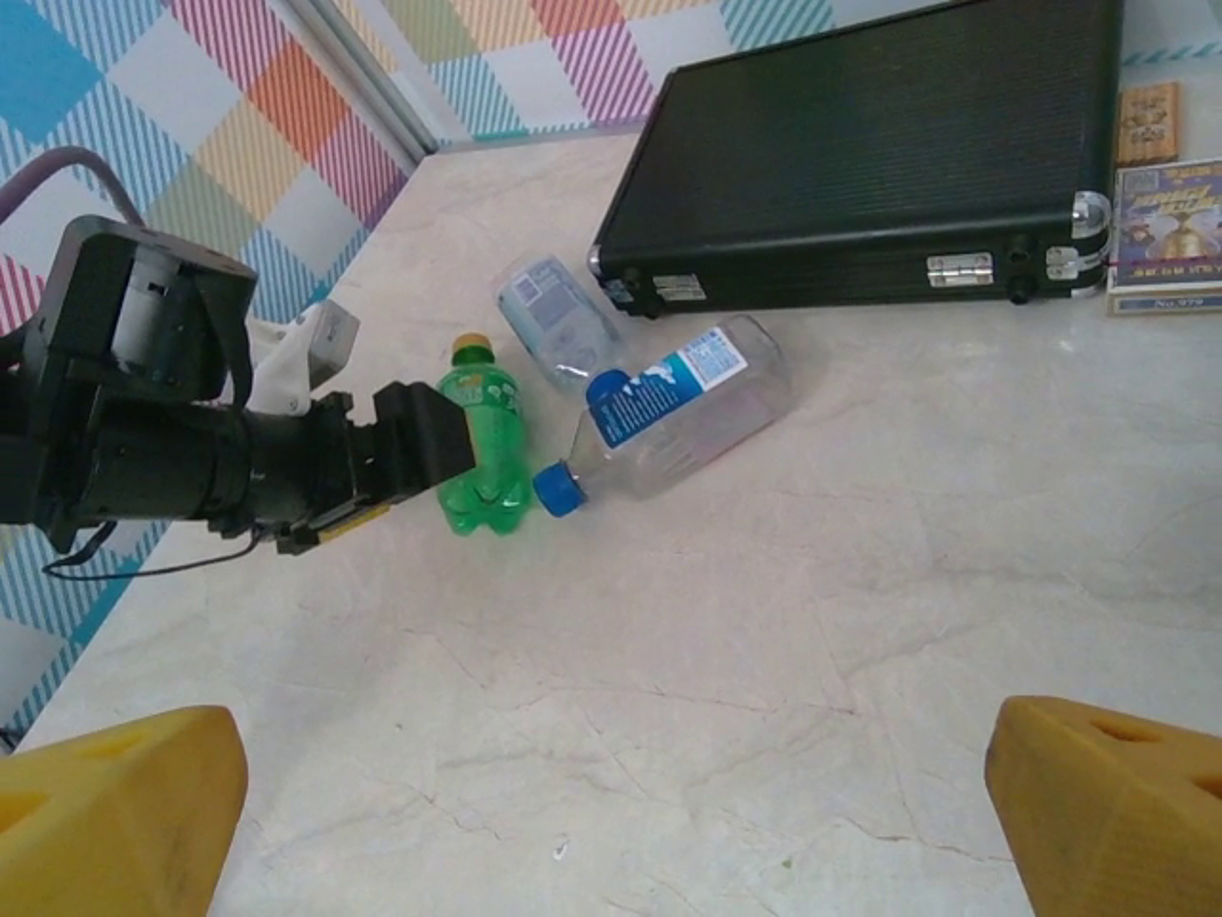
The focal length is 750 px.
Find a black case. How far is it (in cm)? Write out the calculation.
Pixel: (879, 155)
Edge pixels: (627, 165), (1114, 148)
Size in the image = sqrt((1114 - 627)**2 + (165 - 148)**2) = 487 px
Real size ~ 29.4 cm
Distance = focal length * real size / size in the image = 750 * 29.4 / 487 = 45.3 cm
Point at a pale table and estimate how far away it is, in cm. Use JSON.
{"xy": [821, 633], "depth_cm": 36.9}
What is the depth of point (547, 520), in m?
0.486
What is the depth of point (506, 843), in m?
0.386
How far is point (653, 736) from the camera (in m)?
0.380
